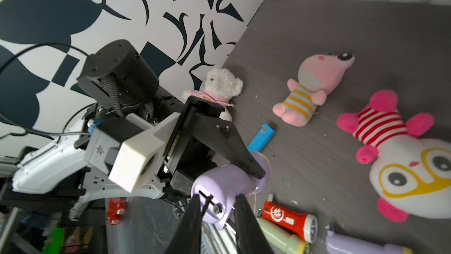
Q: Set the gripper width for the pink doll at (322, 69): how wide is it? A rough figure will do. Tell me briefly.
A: Close to 91 millimetres.
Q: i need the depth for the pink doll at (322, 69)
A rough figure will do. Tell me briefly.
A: Depth: 404 millimetres.
